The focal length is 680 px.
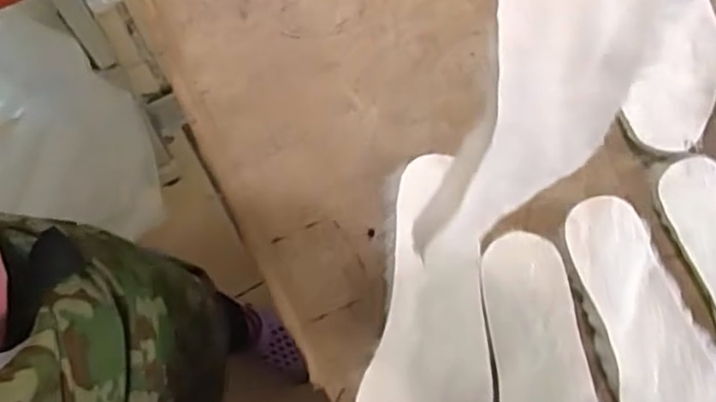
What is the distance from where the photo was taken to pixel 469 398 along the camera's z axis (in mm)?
483

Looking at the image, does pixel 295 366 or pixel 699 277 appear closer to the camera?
pixel 699 277

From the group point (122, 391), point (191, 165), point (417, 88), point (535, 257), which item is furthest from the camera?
point (191, 165)

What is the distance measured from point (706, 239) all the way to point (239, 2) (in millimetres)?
430

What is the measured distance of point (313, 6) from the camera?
22.81 inches

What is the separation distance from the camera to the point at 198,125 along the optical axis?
0.560 meters

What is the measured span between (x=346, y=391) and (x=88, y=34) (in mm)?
958

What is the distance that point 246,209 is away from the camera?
0.541m

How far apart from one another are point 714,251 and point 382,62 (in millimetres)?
309

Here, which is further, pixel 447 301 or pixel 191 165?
pixel 191 165

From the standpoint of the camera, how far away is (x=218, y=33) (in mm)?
574

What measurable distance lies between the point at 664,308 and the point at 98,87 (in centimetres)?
97.2

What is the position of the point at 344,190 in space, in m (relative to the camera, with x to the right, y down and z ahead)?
(-0.010, -0.009, 0.541)

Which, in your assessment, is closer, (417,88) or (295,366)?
(417,88)

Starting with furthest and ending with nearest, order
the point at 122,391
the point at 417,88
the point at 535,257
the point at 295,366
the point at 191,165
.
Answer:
the point at 191,165 → the point at 295,366 → the point at 417,88 → the point at 535,257 → the point at 122,391

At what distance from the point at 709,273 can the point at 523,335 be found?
16.4cm

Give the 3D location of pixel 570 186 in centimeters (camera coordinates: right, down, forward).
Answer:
(17.6, -1.2, 55.3)

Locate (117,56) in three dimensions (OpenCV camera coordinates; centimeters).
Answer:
(-46.2, -28.3, 134.3)

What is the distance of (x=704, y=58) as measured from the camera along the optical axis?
1.837 feet

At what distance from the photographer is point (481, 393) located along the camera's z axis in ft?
1.582

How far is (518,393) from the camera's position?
49.1 cm

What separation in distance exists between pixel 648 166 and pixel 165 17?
426 mm

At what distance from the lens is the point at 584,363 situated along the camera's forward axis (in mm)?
498
